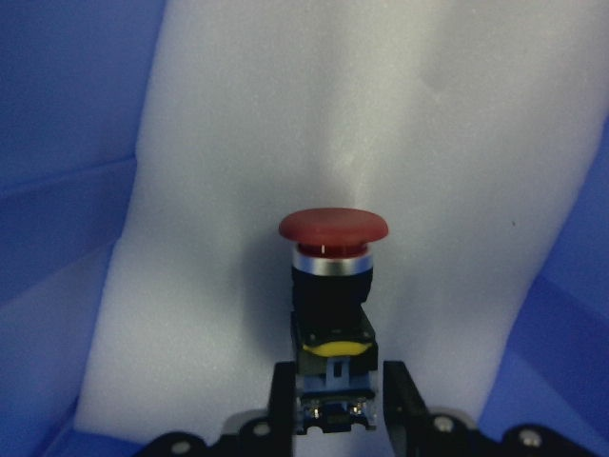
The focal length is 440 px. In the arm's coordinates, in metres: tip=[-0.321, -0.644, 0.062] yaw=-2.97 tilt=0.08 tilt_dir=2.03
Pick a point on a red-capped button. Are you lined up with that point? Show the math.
Red-capped button: at (324, 232)
Where the gripper would land: (340, 391)
Error right in the image ~ -0.005 m
Error up in the image ~ 0.060 m
Image right, in the arm's axes = (cos(yaw), sin(yaw)) = (cos(-2.97), sin(-2.97)) = (-0.985, -0.171)
Image up, in the arm's axes = (-sin(yaw), cos(yaw)) = (0.171, -0.985)
Move = error right * image right + error up * image up = -0.005 * (-0.985, -0.171) + 0.060 * (0.171, -0.985) = (0.015, -0.058) m
Goal = tip + move = (-0.321, -0.644) + (0.015, -0.058) = (-0.306, -0.702) m
Length of the move = sqrt(0.015**2 + (-0.058)**2) = 0.060 m
Lined up (within 0.02 m)? 0.060 >= 0.02, so no
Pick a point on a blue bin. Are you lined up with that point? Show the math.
Blue bin: at (77, 57)
Where the gripper would land: (340, 391)
Error right in the image ~ -0.072 m
Error up in the image ~ 0.112 m
Image right, in the arm's axes = (cos(yaw), sin(yaw)) = (cos(-2.97), sin(-2.97)) = (-0.985, -0.171)
Image up, in the arm's axes = (-sin(yaw), cos(yaw)) = (0.171, -0.985)
Move = error right * image right + error up * image up = -0.072 * (-0.985, -0.171) + 0.112 * (0.171, -0.985) = (0.090, -0.098) m
Goal = tip + move = (-0.321, -0.644) + (0.090, -0.098) = (-0.231, -0.742) m
Length of the move = sqrt(0.090**2 + (-0.098)**2) = 0.133 m
Lined up (within 0.02 m)? 0.133 >= 0.02, so no
